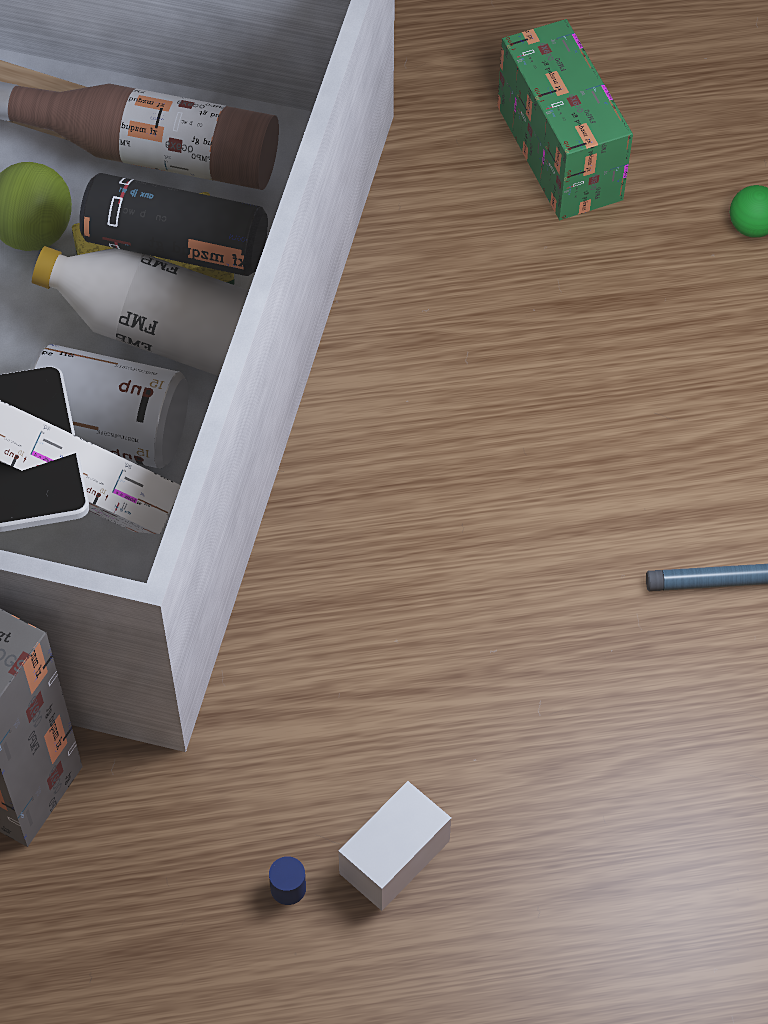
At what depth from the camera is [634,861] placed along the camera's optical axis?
158.4 centimetres

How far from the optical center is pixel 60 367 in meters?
1.698

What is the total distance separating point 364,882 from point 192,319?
44.8cm

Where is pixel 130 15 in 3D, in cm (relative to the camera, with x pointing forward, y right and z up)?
(187.3, -20.7, 40.6)

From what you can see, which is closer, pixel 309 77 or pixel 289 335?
pixel 289 335

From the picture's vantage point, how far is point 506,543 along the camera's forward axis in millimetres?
1712

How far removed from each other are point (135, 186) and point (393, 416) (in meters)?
0.263

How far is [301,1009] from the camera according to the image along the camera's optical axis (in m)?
1.530

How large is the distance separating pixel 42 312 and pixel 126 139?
15.2cm

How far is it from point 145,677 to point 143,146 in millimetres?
491

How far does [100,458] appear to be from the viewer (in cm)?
155.1

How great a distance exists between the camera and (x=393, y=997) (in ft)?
5.034

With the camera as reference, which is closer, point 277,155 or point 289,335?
point 289,335

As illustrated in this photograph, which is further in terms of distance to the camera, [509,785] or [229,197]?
[229,197]

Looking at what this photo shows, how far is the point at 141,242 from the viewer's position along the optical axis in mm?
1708

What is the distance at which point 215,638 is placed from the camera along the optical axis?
5.387 feet

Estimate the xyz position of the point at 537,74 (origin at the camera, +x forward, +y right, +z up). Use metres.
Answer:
(1.832, 0.123, 0.350)
